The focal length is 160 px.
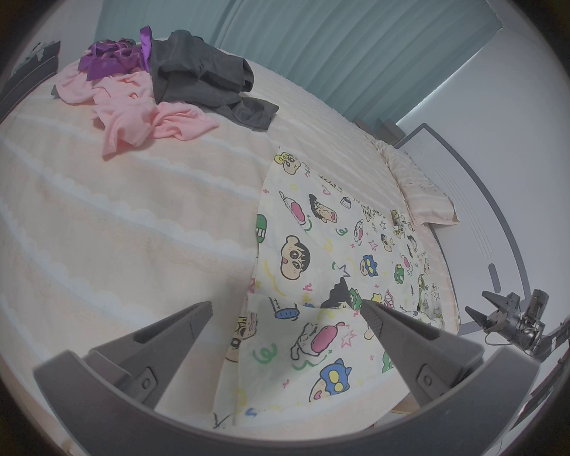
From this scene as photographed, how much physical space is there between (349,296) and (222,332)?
0.135m

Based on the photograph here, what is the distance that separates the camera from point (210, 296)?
120 millimetres

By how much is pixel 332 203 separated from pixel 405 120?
1.727m

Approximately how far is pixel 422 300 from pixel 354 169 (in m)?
0.424

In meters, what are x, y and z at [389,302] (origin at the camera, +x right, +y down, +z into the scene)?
(0.185, 0.132, 0.233)

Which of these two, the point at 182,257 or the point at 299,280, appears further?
the point at 299,280

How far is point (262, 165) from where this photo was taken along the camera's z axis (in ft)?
0.742

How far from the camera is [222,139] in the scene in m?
0.215

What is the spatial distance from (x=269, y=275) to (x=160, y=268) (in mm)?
97

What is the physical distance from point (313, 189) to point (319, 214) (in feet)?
0.151

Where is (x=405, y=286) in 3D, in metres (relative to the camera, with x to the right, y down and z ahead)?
(0.266, 0.130, 0.286)

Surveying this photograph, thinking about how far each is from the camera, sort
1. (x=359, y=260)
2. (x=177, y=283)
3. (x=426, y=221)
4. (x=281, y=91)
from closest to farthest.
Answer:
(x=177, y=283) < (x=359, y=260) < (x=281, y=91) < (x=426, y=221)

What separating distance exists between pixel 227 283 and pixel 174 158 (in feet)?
0.526

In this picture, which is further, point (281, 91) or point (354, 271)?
point (281, 91)

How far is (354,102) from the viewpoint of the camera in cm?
113.6

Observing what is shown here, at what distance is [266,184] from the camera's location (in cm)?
20.5

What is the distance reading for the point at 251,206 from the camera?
183 mm

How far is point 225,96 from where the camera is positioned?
0.238 meters

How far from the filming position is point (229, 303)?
0.409 feet

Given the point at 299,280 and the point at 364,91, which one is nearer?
the point at 299,280

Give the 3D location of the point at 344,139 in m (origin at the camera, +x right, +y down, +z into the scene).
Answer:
(0.245, -0.363, 0.574)

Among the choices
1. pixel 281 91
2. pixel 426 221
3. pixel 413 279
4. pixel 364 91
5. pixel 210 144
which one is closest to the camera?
pixel 210 144

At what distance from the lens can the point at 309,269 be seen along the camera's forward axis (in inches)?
6.91
